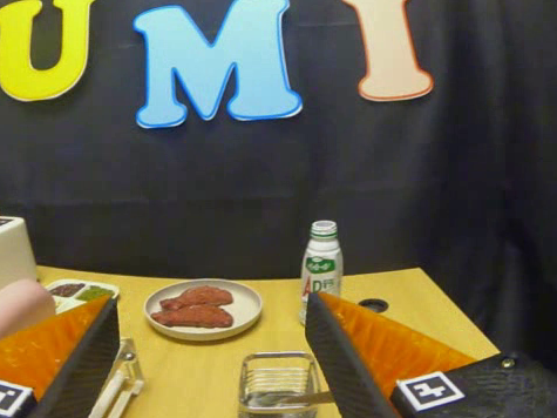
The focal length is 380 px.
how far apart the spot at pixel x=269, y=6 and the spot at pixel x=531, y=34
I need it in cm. 57.4cm
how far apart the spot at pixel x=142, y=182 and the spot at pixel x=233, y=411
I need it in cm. 57.2cm
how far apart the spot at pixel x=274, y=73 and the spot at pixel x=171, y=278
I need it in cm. 53.3cm
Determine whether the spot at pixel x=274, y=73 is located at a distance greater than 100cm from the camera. no
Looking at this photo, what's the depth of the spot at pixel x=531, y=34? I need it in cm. 59.4cm
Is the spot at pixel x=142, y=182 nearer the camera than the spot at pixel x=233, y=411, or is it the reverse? the spot at pixel x=233, y=411
